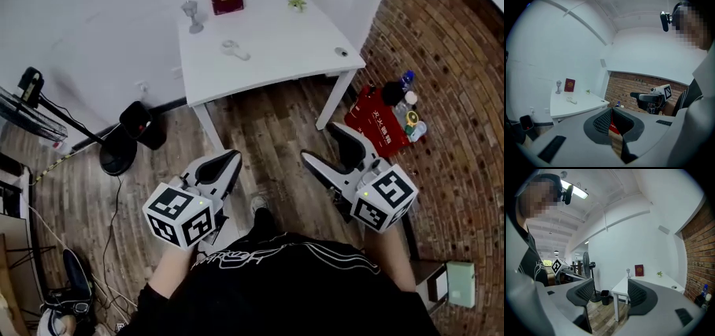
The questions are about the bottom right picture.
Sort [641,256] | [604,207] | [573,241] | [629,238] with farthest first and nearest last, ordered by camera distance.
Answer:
[573,241] → [604,207] → [629,238] → [641,256]

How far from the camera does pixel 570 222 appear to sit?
2186 mm

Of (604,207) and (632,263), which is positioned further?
(604,207)

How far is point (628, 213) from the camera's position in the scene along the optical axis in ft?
3.391

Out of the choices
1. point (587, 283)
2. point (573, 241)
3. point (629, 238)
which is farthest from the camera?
point (573, 241)

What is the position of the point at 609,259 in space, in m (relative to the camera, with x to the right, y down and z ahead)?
(-0.025, 0.154, 1.285)

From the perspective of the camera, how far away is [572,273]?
8.36 inches

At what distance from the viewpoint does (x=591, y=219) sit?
1.944 m

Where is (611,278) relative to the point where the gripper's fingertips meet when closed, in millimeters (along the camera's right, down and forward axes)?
(33, 599, 1092)

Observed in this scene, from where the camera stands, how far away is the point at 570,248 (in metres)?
3.300

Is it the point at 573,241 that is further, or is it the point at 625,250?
the point at 573,241

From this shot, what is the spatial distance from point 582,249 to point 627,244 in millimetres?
3245

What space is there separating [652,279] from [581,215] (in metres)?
3.328

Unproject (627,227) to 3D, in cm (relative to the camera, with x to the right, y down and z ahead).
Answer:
(41.8, -61.6, 107.6)

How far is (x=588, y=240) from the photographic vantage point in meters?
1.991

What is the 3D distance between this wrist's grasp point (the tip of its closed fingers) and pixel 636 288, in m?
0.065

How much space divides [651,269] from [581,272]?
9.422 feet

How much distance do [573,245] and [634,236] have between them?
370.9cm

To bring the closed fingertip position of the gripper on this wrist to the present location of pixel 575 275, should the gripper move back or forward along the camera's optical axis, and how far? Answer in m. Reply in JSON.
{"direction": "forward", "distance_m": 0.102}

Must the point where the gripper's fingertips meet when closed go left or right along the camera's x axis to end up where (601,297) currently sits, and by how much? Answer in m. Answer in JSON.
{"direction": "left", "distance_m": 0.190}

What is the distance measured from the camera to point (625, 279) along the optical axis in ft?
2.642

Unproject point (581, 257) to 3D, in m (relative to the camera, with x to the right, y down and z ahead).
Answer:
(-2.179, 0.336, 3.341)

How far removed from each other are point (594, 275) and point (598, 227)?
167.5 centimetres

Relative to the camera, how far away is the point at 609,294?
1169 millimetres

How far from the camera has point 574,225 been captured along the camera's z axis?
2.519 metres

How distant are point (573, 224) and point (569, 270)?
366.0cm

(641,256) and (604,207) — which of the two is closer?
(641,256)
